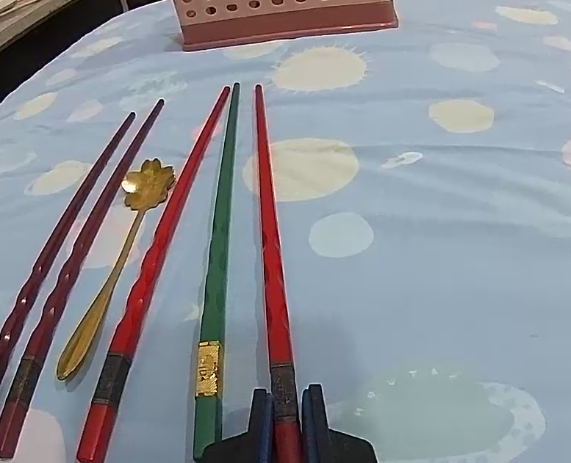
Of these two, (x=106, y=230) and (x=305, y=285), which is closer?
(x=305, y=285)

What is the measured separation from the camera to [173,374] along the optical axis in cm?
14.0

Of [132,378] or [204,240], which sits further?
[204,240]

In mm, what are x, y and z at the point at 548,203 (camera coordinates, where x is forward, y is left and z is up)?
(170, -110, 15)

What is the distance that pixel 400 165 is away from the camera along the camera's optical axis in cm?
20.1

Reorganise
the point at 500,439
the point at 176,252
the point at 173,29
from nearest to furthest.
the point at 500,439 < the point at 176,252 < the point at 173,29

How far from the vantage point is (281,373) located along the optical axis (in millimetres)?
131

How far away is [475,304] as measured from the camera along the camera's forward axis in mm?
141

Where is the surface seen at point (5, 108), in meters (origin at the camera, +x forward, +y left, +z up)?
(0.387, 0.280, 0.133)

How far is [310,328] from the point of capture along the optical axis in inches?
5.72

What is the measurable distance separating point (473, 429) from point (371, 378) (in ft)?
0.112

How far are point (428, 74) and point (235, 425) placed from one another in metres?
0.236

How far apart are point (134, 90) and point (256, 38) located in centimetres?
10.9

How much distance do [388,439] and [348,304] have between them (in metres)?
0.049

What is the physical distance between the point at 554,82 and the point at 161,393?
0.284m

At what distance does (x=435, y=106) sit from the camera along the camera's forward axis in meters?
0.237

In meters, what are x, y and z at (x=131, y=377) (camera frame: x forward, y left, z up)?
(0.141, 0.052, -0.048)

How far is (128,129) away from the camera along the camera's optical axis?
27.7cm

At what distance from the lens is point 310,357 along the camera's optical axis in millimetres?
137

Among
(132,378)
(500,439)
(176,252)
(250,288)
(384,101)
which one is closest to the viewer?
(500,439)

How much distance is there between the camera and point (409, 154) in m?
0.207

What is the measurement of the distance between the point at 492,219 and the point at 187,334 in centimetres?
12.4

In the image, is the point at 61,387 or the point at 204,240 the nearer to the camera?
the point at 61,387
